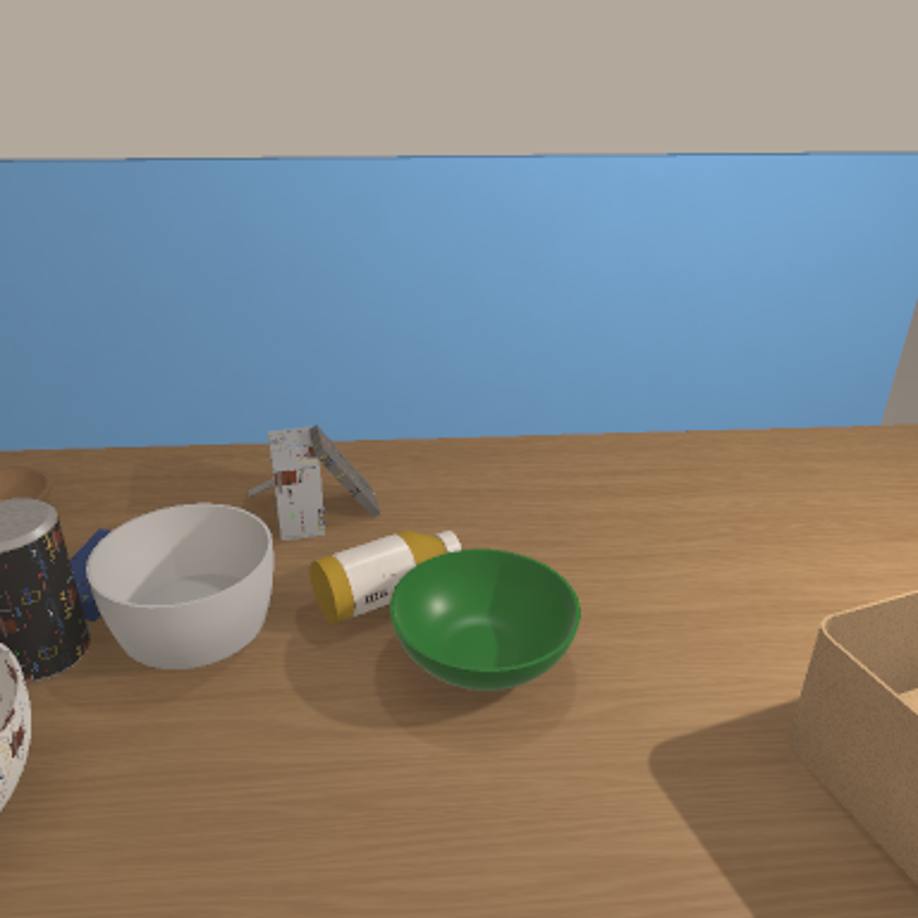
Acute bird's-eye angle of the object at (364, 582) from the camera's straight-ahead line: 58 degrees
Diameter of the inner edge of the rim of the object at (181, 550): 13.1 cm
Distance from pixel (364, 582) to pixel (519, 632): 12.8 cm
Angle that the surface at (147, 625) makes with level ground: 85 degrees
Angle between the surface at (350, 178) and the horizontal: 90 degrees
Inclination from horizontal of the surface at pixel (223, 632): 79 degrees
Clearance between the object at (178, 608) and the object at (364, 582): 3.0 cm
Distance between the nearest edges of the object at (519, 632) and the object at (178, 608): 9.7 cm
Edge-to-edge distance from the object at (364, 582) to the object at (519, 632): 0.8 cm
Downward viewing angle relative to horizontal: 29 degrees
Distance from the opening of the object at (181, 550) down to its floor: 6.4 cm
